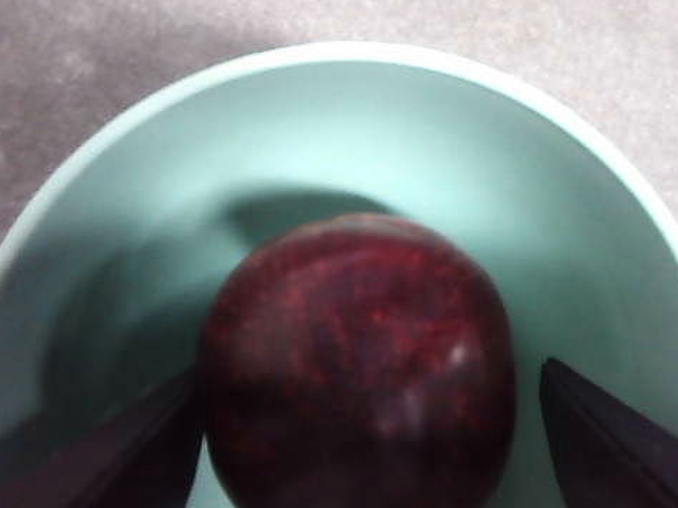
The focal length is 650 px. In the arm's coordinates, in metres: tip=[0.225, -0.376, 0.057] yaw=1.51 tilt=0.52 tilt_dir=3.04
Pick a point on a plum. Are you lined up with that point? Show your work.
Plum: at (355, 384)
Where the gripper would land: (382, 381)
Error right in the image ≈ -0.005 m
Error up in the image ≈ 0.002 m
Image right, in the arm's axes = (cos(yaw), sin(yaw)) = (cos(1.51), sin(1.51)) = (0.061, 0.998)
Image up, in the arm's axes = (-sin(yaw), cos(yaw)) = (-0.998, 0.061)
Move = error right · image right + error up · image up = -0.005 · (0.061, 0.998) + 0.002 · (-0.998, 0.061) = (-0.002, -0.005) m
Goal = tip + move = (0.225, -0.376) + (-0.002, -0.005) = (0.223, -0.381) m
Distance to move = √((-0.002)² + (-0.005)²) = 0.005 m
Lined up (within 0.02 m)? 0.005 < 0.02, so yes
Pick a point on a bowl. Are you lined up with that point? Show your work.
Bowl: at (336, 120)
Where the gripper would land: (382, 381)
Error right in the image ≈ -0.009 m
Error up in the image ≈ 0.053 m
Image right, in the arm's axes = (cos(yaw), sin(yaw)) = (cos(1.51), sin(1.51)) = (0.061, 0.998)
Image up, in the arm's axes = (-sin(yaw), cos(yaw)) = (-0.998, 0.061)
Move = error right · image right + error up · image up = -0.009 · (0.061, 0.998) + 0.053 · (-0.998, 0.061) = (-0.053, -0.006) m
Goal = tip + move = (0.225, -0.376) + (-0.053, -0.006) = (0.172, -0.382) m
Distance to move = √((-0.053)² + (-0.006)²) = 0.053 m
Lined up (within 0.02 m)? 0.053 ≥ 0.02, so no
